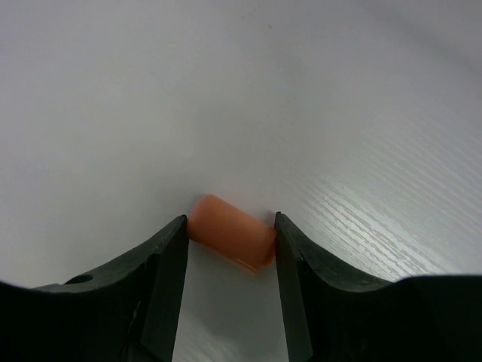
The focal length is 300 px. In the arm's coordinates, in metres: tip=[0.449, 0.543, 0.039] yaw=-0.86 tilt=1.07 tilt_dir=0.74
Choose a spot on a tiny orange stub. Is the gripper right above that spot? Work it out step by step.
Tiny orange stub: pixel (218, 225)
Where the gripper would land: (232, 221)
Error right in the picture ≈ -0.005 m
Error up in the picture ≈ -0.002 m
Picture right, in the arm's axes = (cos(yaw), sin(yaw)) = (cos(-0.86), sin(-0.86)) = (0.652, -0.758)
Picture up, in the arm's axes = (-sin(yaw), cos(yaw)) = (0.758, 0.652)
Move = error right * picture right + error up * picture up = -0.005 * (0.652, -0.758) + (-0.002) * (0.758, 0.652) = (-0.005, 0.002) m
New position = tip + move = (0.449, 0.543) + (-0.005, 0.002) = (0.444, 0.545) m
Distance to move = sqrt((-0.005)^2 + 0.002^2) = 0.005 m
Lined up (within 0.02 m)? 0.005 < 0.02, so yes
